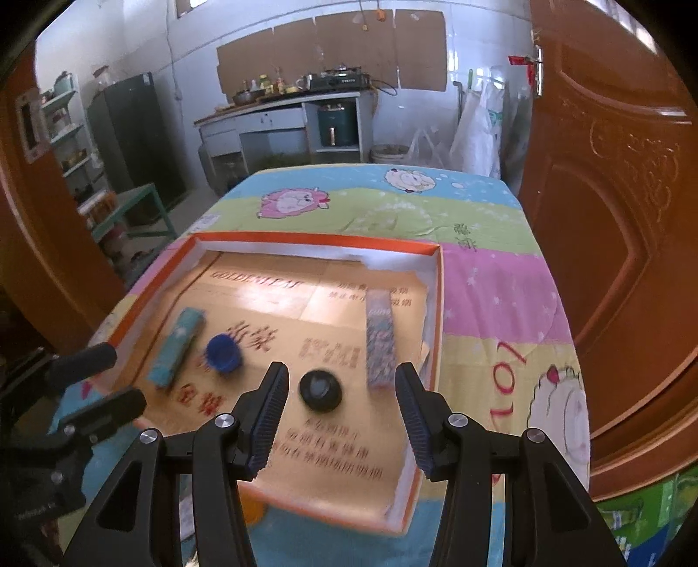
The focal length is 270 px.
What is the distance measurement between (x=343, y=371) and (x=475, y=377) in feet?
0.327

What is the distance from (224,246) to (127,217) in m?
2.560

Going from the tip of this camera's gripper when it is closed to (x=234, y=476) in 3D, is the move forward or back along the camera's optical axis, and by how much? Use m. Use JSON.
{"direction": "back", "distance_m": 0.069}

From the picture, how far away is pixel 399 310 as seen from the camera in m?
0.221

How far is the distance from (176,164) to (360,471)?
3027 millimetres

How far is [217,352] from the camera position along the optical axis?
0.642 ft

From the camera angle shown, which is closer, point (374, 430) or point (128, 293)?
point (374, 430)

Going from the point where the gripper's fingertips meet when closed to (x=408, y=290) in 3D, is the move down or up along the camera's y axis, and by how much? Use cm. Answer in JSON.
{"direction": "up", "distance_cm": 4.4}

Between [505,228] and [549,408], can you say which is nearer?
[549,408]

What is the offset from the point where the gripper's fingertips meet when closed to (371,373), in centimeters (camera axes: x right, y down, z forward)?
(1.6, 1.2, 3.9)

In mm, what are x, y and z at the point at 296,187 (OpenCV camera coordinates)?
(-85, -197, 444)

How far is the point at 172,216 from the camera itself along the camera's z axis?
2.024m

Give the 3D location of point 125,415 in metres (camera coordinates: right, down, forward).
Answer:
(-0.110, 0.059, 0.093)

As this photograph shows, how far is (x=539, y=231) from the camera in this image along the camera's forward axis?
650mm

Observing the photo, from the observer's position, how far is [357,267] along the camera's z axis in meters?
0.268

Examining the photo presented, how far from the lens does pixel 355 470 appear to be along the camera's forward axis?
14.4 cm

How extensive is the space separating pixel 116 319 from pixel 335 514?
33.4cm

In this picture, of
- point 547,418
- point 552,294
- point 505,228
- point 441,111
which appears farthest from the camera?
point 441,111

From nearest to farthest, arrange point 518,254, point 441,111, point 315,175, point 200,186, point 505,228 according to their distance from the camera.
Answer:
point 518,254
point 505,228
point 315,175
point 441,111
point 200,186

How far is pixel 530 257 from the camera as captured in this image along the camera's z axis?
0.266 meters

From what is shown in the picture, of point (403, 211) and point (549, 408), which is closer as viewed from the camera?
point (549, 408)

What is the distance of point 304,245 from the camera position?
0.277 meters

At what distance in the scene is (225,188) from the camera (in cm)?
189.4

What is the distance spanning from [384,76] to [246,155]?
1.126 m

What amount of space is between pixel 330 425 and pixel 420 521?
0.293 feet

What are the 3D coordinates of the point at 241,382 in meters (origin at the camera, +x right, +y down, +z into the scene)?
(-0.079, 0.065, 0.191)

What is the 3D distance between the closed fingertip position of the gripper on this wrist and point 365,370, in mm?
64
